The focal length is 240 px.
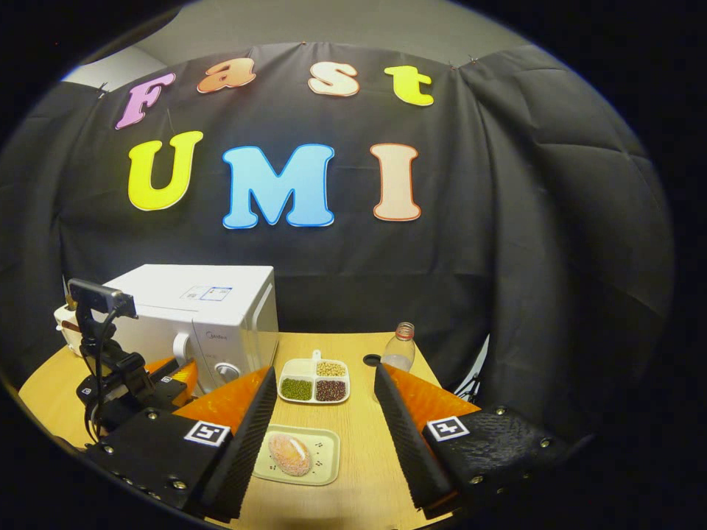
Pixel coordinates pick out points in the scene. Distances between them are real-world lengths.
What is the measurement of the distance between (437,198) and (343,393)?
70.3cm

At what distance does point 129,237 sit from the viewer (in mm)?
531

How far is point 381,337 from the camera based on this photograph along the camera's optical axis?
66.0 cm

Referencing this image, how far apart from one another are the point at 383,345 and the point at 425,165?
657 millimetres

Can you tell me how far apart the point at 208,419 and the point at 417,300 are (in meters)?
0.773

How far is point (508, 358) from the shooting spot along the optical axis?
0.540m

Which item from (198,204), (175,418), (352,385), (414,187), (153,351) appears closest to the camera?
(175,418)

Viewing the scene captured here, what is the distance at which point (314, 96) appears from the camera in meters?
0.584

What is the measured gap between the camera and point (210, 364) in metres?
0.306

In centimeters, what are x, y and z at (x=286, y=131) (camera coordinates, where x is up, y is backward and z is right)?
(47.2, -59.6, -19.1)

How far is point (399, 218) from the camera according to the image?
2.381ft

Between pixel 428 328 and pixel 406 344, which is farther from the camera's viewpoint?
pixel 428 328

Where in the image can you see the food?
[289, 454]

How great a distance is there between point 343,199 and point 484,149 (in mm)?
567

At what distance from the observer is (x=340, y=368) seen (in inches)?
19.76

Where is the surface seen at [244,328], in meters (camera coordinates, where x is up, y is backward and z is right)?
(-0.109, -0.313, -0.161)

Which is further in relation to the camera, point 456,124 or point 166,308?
point 456,124

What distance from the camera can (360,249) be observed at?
2.354 feet
